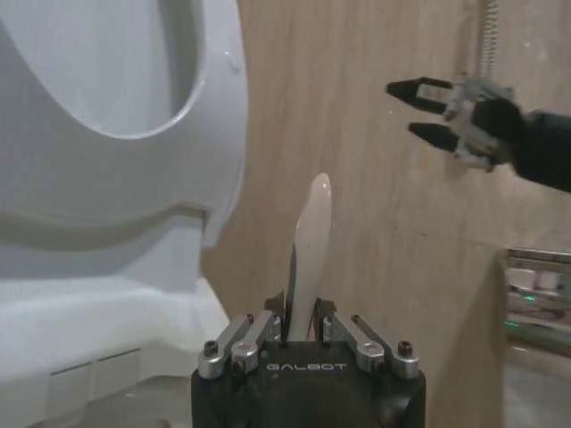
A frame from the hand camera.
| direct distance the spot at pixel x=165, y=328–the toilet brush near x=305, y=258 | 22.9 centimeters |
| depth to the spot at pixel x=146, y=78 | 35.1 centimeters |
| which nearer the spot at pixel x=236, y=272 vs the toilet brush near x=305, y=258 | the toilet brush near x=305, y=258 |
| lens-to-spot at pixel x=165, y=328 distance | 33.1 centimeters |
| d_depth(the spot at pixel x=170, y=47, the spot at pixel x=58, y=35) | 9.0 centimeters |
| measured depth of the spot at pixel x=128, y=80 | 33.3 centimeters |
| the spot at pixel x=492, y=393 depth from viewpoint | 48.0 centimeters |
